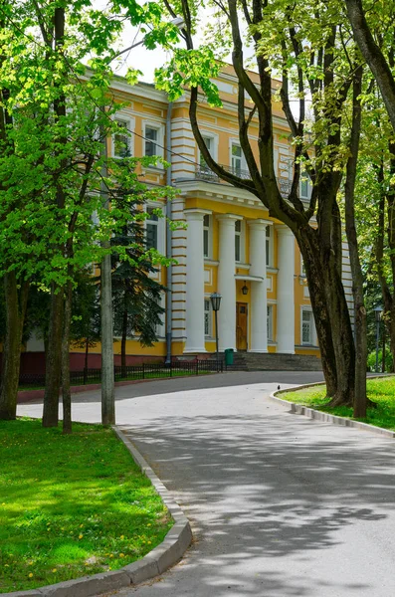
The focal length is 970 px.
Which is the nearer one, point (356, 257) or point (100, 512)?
point (100, 512)

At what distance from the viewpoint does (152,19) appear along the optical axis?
1561cm

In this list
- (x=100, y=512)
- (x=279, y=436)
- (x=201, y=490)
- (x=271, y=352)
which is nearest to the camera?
(x=100, y=512)

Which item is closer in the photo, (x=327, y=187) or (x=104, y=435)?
(x=104, y=435)

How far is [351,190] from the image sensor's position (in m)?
21.8

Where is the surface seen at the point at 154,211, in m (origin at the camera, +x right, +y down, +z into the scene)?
(-0.92, -1.87, 20.83)

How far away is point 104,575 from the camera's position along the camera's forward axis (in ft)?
23.9

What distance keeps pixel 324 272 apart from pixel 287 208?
6.40ft

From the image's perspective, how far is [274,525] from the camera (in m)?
9.84

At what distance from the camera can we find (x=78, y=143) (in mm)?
19562

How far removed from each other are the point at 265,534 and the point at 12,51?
34.7 ft

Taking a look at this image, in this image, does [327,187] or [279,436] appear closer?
[279,436]

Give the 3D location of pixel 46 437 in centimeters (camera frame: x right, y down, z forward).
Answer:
(-304, 279, 1945)

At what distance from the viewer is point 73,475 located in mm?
13516

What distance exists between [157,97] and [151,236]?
23.8 ft

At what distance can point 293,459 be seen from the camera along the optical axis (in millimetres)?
15062

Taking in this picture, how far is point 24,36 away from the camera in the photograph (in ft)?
58.1

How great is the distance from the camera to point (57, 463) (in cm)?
1502

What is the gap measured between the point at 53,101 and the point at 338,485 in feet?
38.1

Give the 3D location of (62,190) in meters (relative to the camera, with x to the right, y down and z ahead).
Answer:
(-2.78, -2.22, 19.91)

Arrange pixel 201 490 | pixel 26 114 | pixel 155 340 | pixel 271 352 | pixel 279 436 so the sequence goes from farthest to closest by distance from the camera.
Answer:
pixel 271 352
pixel 155 340
pixel 26 114
pixel 279 436
pixel 201 490

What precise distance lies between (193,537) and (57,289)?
38.5 ft

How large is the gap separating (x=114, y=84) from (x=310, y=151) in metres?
14.1
